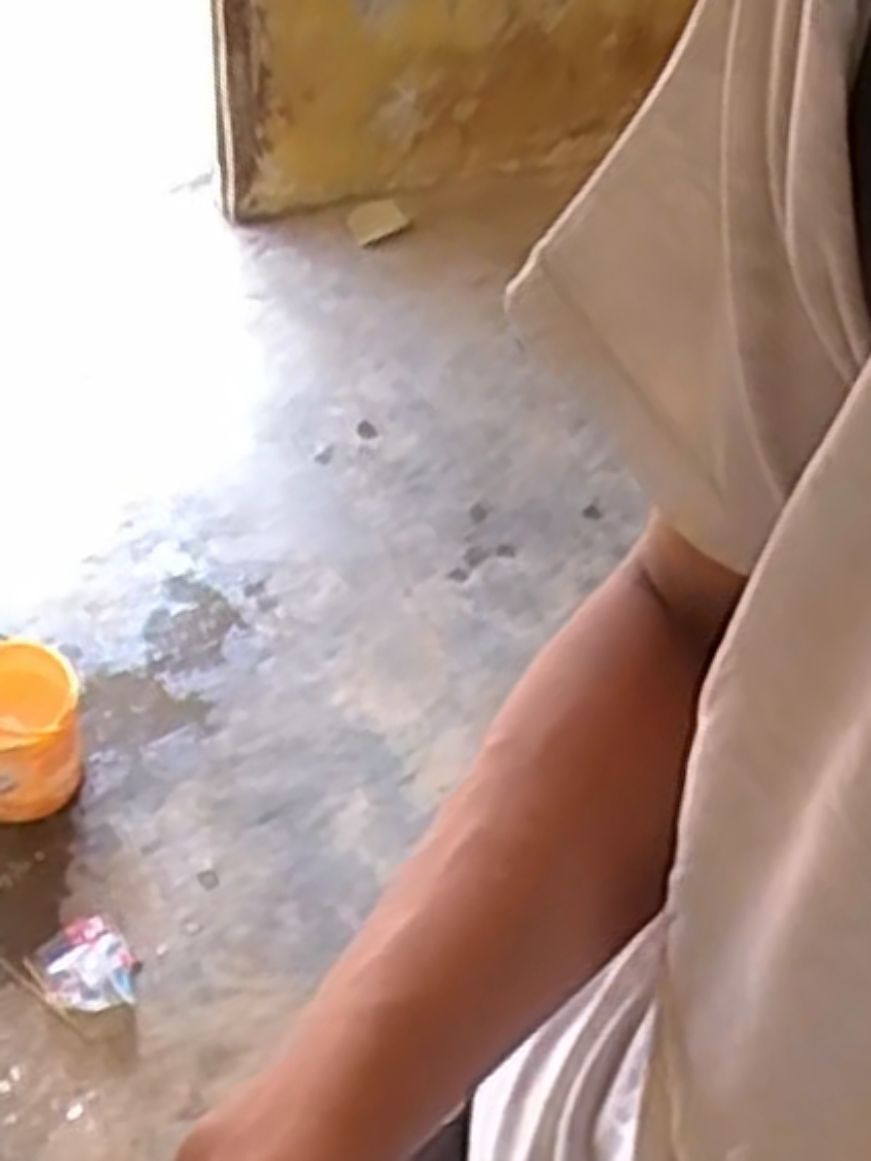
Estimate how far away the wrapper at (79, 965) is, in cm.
157.4
